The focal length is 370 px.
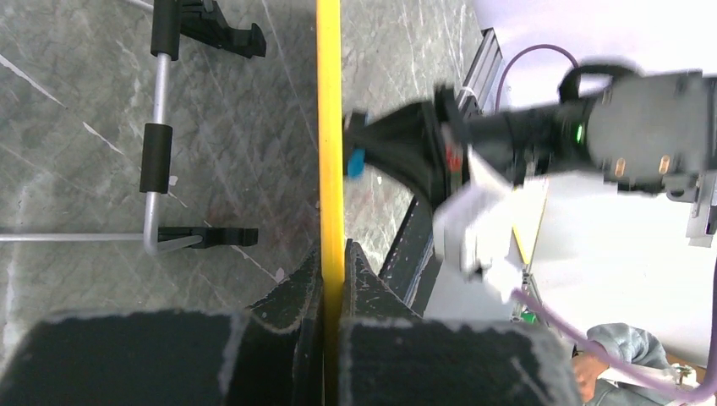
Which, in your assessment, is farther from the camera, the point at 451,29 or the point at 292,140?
the point at 451,29

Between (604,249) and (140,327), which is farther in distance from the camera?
(604,249)

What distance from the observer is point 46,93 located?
0.669 ft

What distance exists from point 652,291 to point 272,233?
1.546m

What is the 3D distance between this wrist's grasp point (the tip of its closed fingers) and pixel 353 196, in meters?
0.260

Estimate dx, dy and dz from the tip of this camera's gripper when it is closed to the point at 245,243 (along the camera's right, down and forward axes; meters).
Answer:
(-0.078, 0.011, 0.126)

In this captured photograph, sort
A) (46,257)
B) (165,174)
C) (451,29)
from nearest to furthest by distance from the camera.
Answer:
(165,174), (46,257), (451,29)

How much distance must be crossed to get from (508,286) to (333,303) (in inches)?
7.01

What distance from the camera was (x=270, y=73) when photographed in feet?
1.049

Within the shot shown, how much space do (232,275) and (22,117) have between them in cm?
16.5

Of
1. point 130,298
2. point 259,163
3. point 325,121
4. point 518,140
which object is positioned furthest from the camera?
point 259,163

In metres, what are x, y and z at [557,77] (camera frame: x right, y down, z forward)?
(0.406, -0.259, 0.735)

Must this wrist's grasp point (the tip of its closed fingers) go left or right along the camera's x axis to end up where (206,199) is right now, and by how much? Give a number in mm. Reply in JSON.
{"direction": "left", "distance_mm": 109}

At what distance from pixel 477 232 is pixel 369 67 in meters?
0.287

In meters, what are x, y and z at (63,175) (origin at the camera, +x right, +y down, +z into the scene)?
(-0.171, -0.017, 0.210)

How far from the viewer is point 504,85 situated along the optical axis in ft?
2.539

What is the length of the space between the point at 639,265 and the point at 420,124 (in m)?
1.342

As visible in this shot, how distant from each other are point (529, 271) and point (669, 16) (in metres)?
0.596

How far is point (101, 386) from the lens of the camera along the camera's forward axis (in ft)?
0.099

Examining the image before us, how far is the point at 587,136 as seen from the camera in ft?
0.653

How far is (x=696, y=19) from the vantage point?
564 millimetres

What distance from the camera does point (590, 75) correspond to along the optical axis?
0.239 meters

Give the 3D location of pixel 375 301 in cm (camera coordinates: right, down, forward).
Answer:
(0.4, 2.2, 8.4)

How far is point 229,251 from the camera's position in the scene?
0.294 metres

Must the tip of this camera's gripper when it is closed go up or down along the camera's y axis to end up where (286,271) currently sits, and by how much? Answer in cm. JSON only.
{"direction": "down", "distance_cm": 4.4}

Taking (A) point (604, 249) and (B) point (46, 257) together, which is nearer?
(B) point (46, 257)

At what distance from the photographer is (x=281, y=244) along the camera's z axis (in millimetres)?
333
